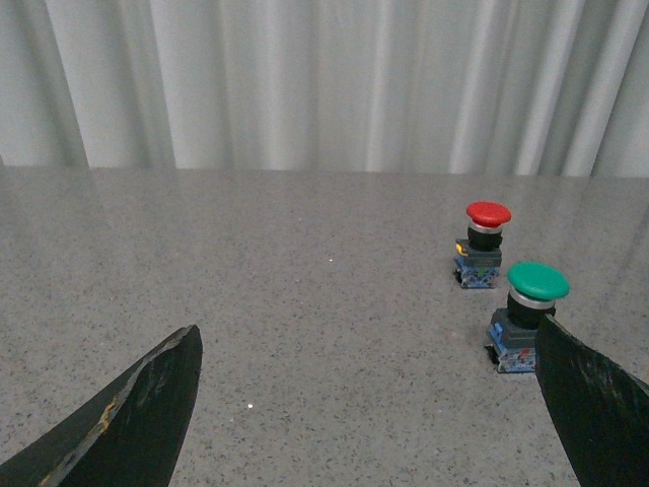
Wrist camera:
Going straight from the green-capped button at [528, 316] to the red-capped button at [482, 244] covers 0.11 meters.
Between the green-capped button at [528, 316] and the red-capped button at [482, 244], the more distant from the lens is the red-capped button.
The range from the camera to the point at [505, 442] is 0.24 meters.
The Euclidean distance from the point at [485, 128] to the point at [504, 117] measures 0.04 meters.
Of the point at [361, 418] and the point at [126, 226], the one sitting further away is the point at [126, 226].
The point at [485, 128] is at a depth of 0.65 meters.
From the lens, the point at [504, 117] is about 0.65 meters away.
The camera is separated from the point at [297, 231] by 0.49 meters.
